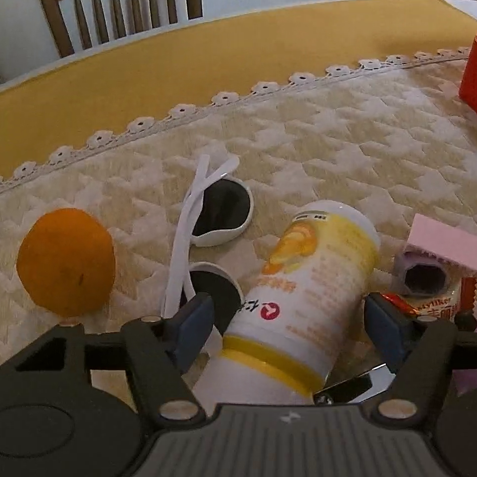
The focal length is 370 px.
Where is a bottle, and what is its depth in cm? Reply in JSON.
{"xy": [282, 343], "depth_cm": 12.6}
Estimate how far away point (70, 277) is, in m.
0.148
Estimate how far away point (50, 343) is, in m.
0.080
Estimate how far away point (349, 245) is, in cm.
15.4
